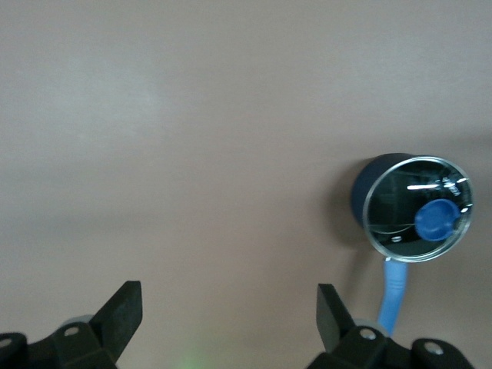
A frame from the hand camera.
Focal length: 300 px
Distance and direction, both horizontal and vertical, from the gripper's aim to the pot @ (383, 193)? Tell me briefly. Adjust 24.3cm right and 2.2cm up.
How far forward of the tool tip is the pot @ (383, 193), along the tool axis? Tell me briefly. Approximately 35.1cm.
